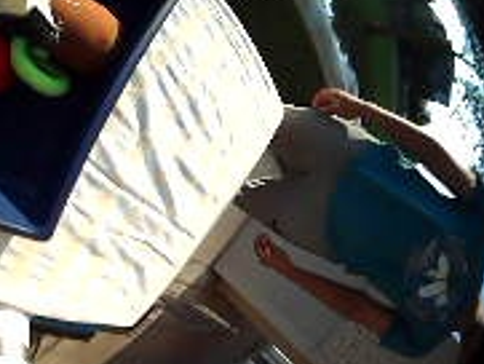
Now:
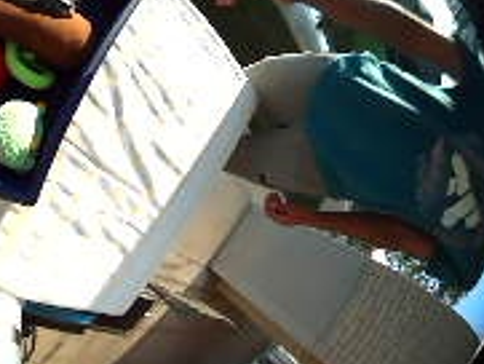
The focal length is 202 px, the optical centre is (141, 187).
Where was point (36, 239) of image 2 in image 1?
[47, 260]
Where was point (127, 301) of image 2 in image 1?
[136, 314]
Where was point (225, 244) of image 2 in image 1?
[230, 244]
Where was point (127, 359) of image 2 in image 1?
[125, 354]
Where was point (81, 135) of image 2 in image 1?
[102, 152]
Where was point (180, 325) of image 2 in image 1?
[179, 323]
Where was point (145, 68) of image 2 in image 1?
[175, 76]
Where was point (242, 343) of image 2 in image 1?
[238, 342]
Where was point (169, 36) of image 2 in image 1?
[202, 39]
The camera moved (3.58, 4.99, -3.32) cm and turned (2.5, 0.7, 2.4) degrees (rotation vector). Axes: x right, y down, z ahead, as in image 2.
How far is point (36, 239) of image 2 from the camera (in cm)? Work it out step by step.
In image 1: (47, 260)
Lens distortion: too large to triangulate
Depth by eye ≈ 34.2 cm
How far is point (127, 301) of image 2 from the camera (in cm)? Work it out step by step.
In image 1: (136, 314)
Lens distortion: too large to triangulate
Depth by eye ≈ 48.3 cm
